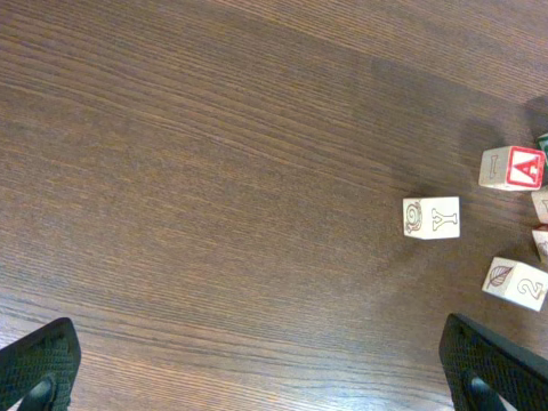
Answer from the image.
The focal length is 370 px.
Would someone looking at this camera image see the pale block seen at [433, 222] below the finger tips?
no
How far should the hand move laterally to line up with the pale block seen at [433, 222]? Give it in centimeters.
12.6 centimeters to the right
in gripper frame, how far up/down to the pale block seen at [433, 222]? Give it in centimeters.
5.8 centimeters down
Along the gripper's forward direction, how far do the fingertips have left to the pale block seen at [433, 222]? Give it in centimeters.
~17.0 centimeters
